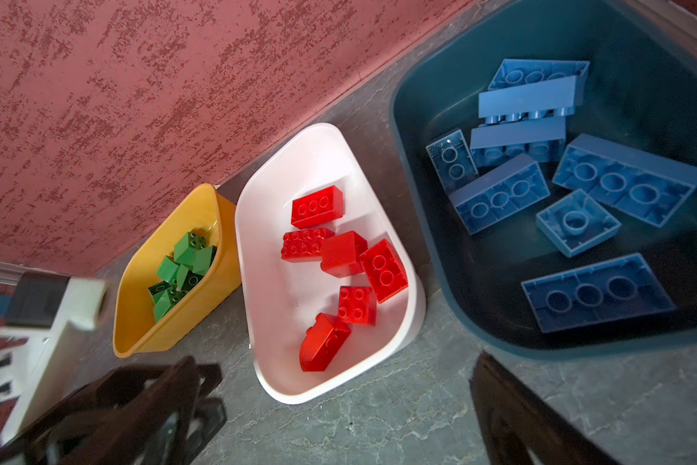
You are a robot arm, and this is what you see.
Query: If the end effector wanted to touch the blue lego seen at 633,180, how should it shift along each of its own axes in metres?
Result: Right by 0.196 meters, up by 0.025 meters, forward by 0.105 meters.
